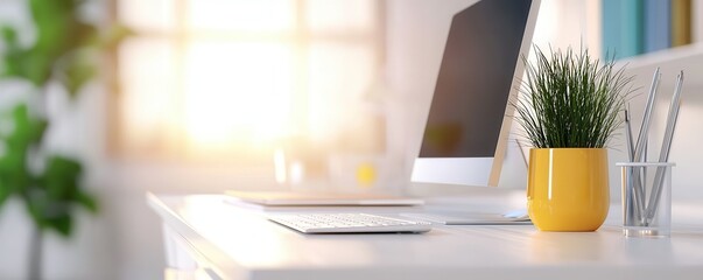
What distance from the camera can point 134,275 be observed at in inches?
195

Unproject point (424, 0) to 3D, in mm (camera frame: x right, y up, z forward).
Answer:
(254, 481, 3562)

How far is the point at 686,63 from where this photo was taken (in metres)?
1.35

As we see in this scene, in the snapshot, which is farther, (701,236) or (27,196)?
(27,196)

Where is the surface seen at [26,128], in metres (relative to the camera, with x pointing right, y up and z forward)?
(-1.57, 0.05, 4.98)

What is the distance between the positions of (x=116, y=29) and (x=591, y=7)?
140 inches

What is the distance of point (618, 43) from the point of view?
154 centimetres

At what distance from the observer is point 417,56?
12.0 feet

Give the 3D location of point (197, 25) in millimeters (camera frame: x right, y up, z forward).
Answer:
(-748, 558, 5016)

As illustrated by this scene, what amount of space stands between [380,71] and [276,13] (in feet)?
1.93

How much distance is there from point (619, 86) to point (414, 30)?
211 cm

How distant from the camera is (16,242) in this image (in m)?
5.10

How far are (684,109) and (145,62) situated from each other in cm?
369

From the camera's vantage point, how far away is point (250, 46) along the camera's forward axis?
5047 mm

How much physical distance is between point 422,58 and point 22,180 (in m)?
2.37

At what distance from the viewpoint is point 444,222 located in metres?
1.60

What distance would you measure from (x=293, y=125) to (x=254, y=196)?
282cm

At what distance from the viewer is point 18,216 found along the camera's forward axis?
5.12 meters

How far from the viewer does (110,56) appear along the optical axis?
16.5 feet

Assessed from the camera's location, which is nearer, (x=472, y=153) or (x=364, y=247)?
(x=364, y=247)

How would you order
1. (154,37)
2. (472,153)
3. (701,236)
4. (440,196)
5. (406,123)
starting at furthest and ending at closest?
(154,37) > (406,123) > (440,196) > (472,153) > (701,236)

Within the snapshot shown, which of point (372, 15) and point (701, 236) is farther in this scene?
point (372, 15)

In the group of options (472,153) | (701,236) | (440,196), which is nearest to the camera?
(701,236)
